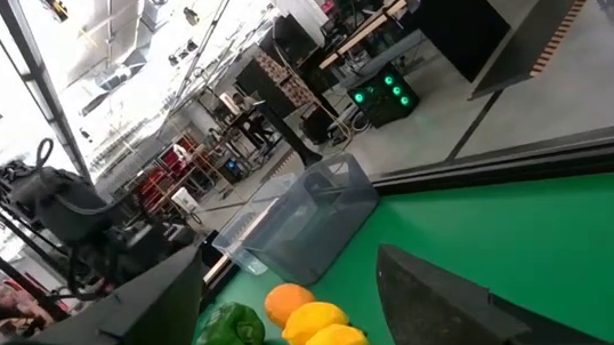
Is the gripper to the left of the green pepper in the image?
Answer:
no
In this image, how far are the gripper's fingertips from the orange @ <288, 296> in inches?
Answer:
13.8
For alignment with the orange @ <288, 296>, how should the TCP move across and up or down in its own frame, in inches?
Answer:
1.0 right, then 8.3 down
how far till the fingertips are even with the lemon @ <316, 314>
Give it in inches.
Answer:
8.5
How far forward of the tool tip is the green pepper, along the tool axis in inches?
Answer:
10.5
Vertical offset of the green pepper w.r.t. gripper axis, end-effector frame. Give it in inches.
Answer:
10.5 down
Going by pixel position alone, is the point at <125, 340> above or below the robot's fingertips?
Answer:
below
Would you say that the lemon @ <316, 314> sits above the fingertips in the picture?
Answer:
no
